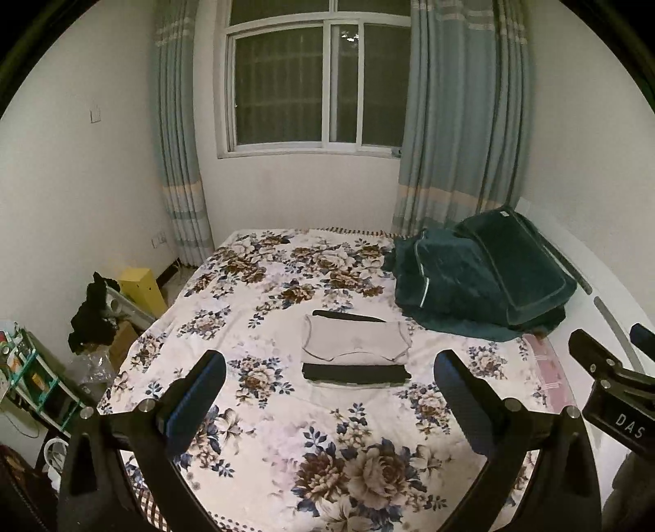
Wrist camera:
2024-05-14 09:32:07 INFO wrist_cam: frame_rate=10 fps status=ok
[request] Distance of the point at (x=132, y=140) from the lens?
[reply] 117.9 centimetres.
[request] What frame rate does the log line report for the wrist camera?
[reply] 10 fps
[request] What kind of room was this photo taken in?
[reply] A bedroom
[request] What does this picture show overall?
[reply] Black gripper arms reach over a bed with a flower-patterned sheet, where a folded garment and a bundled quilt lie in front of a curtained window.
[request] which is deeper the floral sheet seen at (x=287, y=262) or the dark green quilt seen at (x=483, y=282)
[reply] The floral sheet.
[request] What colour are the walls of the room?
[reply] White
